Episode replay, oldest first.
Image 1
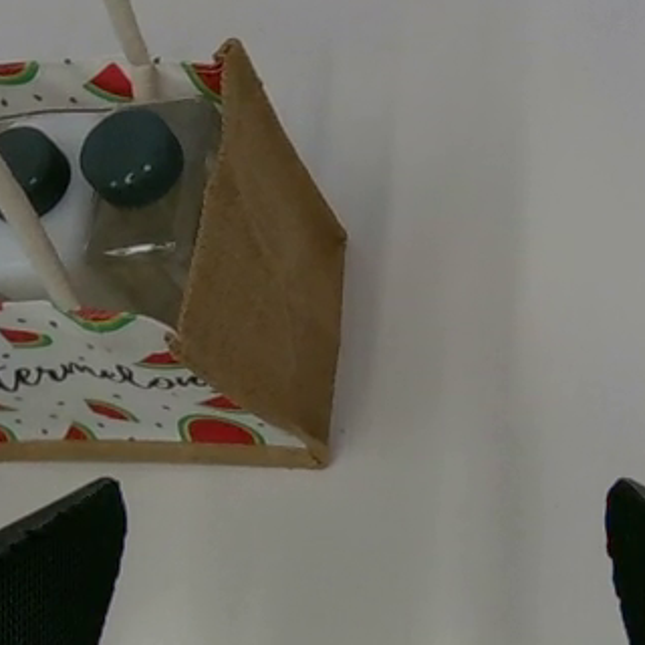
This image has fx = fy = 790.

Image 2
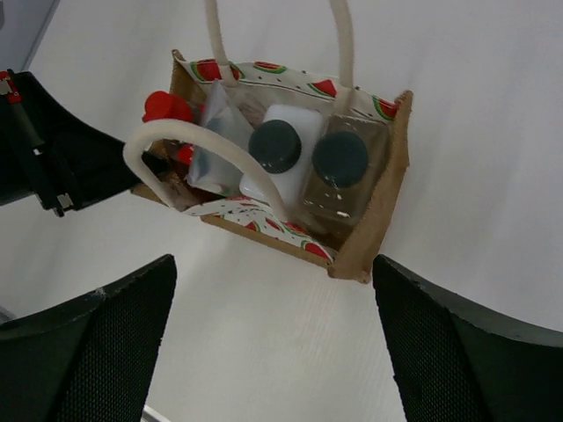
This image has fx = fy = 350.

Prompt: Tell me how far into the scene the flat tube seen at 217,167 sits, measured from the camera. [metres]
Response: From the viewpoint of this photo, the flat tube seen at 217,167 is 0.242 meters away.

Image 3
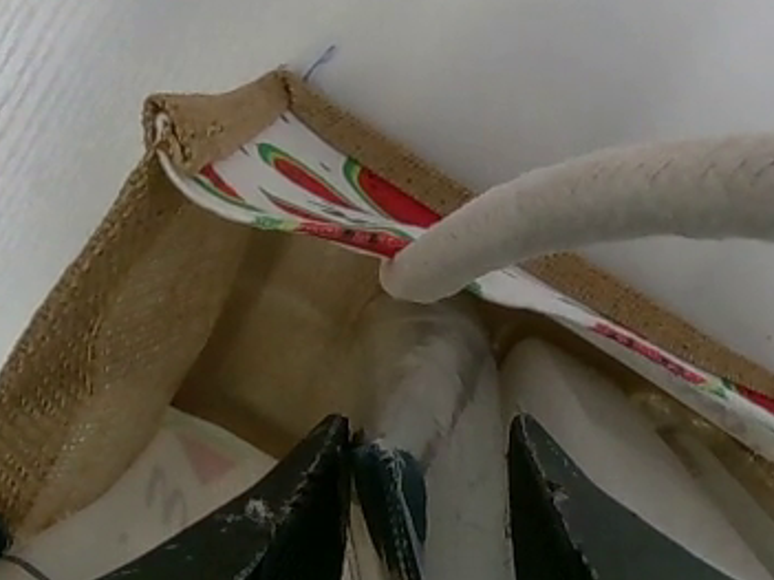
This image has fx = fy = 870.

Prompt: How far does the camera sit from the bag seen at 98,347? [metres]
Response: The z-distance from the camera to the bag seen at 98,347 is 0.180 meters.

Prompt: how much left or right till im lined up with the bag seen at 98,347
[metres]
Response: The sideways correction needed to align the end effector with the bag seen at 98,347 is 0.069 meters to the left.

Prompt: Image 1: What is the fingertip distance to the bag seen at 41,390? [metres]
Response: The distance separating the bag seen at 41,390 from the fingertips is 0.265 meters.

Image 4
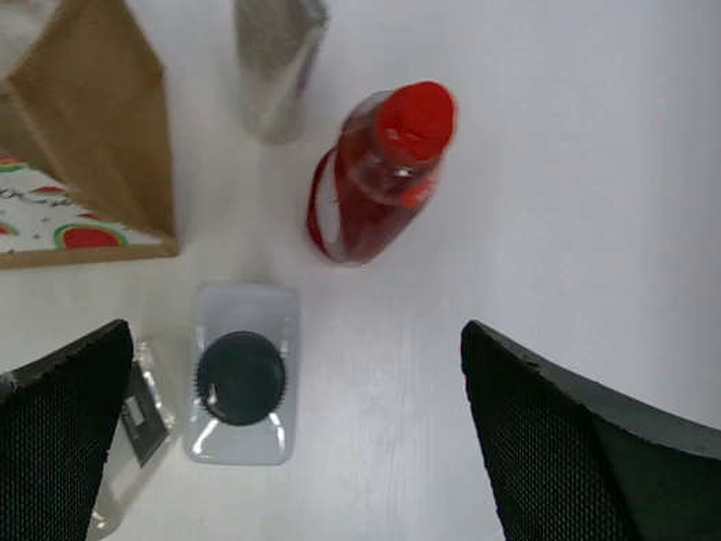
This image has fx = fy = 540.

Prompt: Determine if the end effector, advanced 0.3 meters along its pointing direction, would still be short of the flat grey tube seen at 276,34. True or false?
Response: false

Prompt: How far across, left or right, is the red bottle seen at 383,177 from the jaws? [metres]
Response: The TCP must translate sideways to align with the red bottle seen at 383,177, by 0.036 meters to the right.

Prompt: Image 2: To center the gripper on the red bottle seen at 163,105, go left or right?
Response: The side of the gripper that the red bottle seen at 163,105 is on is the left.

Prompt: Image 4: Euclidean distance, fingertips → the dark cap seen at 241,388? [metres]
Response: The Euclidean distance from the gripper fingertips to the dark cap seen at 241,388 is 0.063 meters.

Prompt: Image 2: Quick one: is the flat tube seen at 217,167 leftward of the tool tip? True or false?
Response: true

